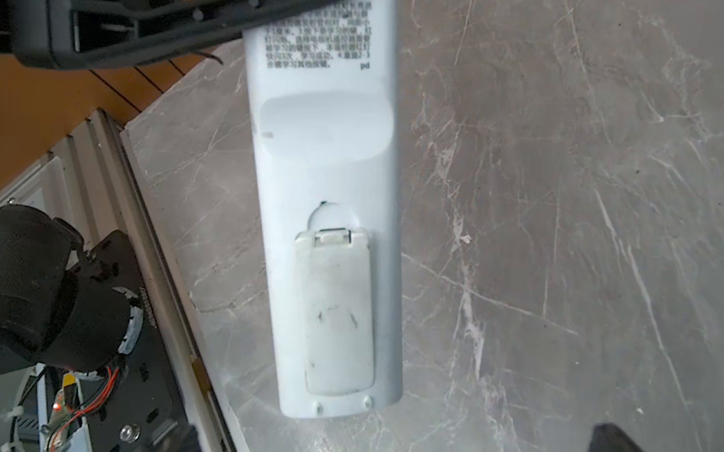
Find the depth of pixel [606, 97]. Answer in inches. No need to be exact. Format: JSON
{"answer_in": 13}
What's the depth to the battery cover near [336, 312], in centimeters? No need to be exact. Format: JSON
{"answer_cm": 17}
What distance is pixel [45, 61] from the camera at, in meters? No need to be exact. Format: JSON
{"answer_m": 0.12}
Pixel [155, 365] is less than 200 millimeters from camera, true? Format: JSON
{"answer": false}
